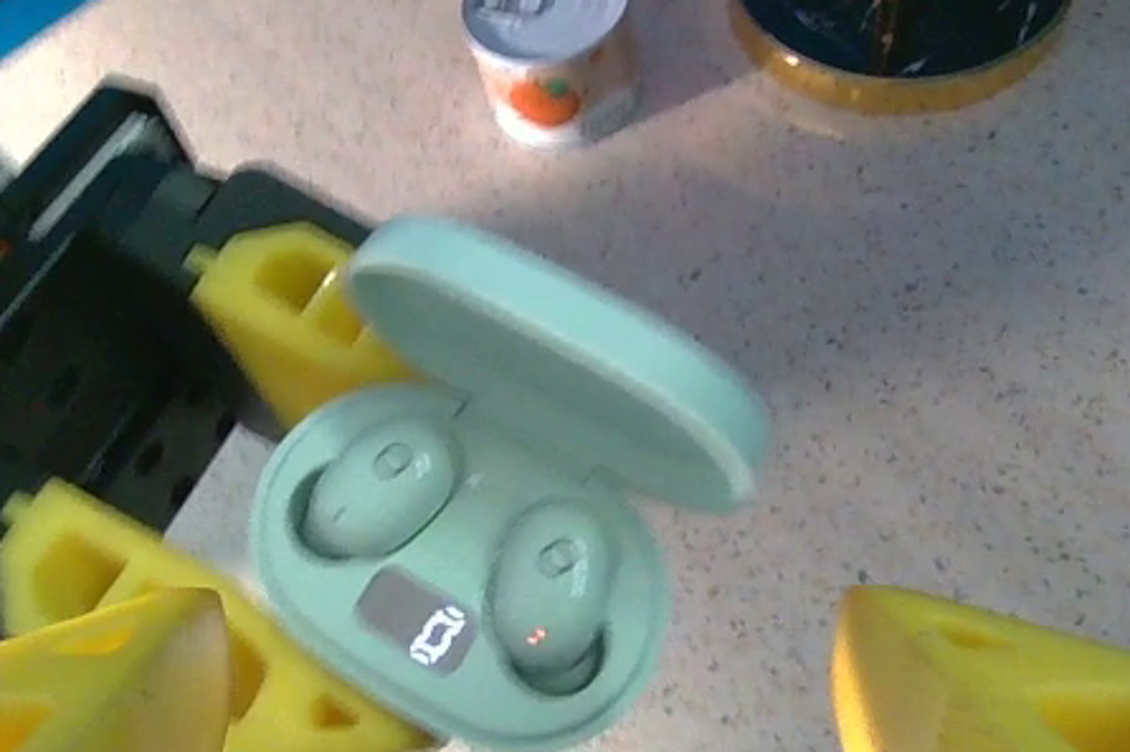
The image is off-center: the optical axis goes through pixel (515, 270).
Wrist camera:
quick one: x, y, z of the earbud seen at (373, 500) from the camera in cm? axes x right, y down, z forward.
(-1.9, 3.0, 13.1)

